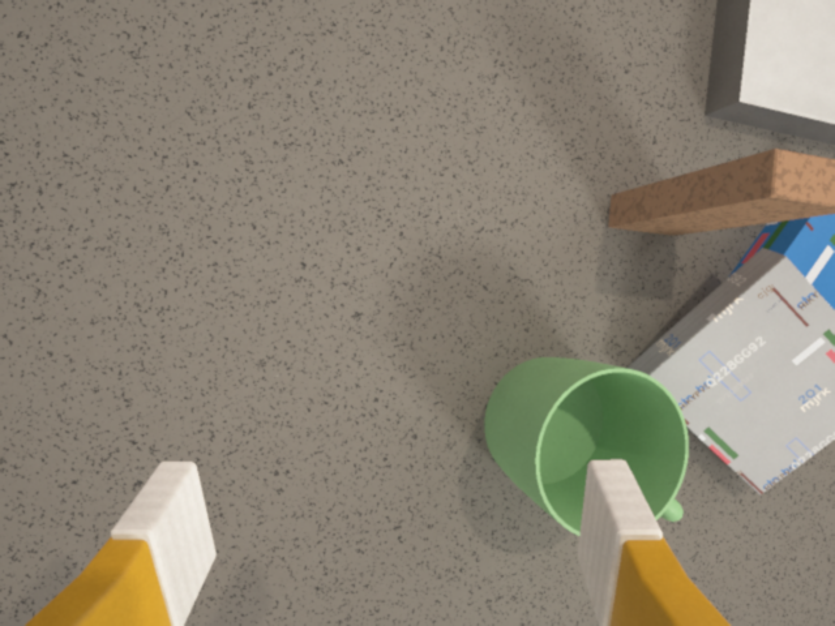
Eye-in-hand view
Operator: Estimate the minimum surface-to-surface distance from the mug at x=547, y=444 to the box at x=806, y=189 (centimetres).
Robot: Roughly 8.1 cm
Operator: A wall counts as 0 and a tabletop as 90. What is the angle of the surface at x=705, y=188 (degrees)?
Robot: Roughly 0°
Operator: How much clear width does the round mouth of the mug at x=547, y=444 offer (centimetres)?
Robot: Roughly 7.8 cm
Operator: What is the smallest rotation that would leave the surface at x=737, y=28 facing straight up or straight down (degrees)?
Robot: Roughly 90°
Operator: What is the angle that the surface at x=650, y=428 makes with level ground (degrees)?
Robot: Roughly 89°
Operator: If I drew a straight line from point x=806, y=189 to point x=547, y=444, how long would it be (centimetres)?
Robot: Roughly 17.9 cm
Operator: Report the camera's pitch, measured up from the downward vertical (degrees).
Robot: Roughly 15°
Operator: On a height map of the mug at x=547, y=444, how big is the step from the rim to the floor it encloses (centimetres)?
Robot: Roughly 6.5 cm
